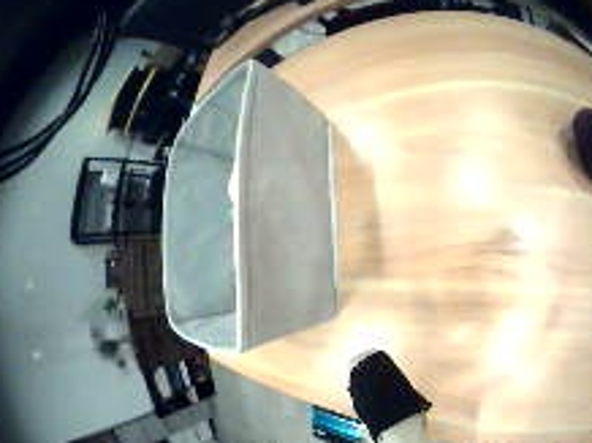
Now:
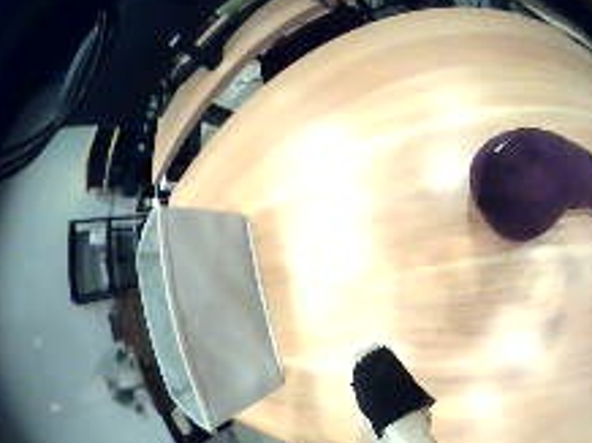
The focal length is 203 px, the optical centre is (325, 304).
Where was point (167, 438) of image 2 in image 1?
[145, 399]
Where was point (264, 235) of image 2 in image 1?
[349, 136]
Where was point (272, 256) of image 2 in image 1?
[357, 157]
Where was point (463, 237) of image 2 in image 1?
[559, 172]
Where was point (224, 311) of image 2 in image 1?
[296, 189]
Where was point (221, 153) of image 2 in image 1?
[297, 72]
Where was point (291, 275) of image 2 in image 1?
[382, 176]
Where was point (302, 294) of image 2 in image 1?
[393, 197]
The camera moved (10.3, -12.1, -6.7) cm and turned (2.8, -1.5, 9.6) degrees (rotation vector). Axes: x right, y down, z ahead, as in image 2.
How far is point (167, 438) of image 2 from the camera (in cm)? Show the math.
Match in image 1: (145, 399)
Lens distortion: too large to triangulate
Depth by eye ≈ 173.6 cm
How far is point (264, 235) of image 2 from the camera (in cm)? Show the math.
Match in image 1: (349, 136)
Lens distortion: too large to triangulate
Depth by eye ≈ 32.2 cm
